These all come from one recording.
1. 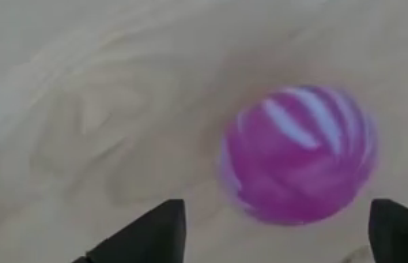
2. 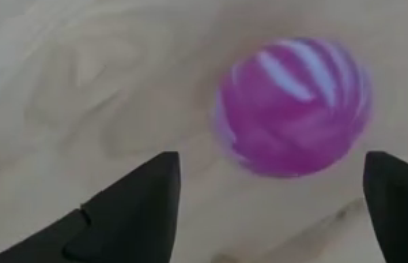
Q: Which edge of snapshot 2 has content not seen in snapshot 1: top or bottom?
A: bottom
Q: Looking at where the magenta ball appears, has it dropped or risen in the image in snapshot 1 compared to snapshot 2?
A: dropped
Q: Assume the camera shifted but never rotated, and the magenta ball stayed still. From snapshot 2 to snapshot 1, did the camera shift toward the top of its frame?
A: yes
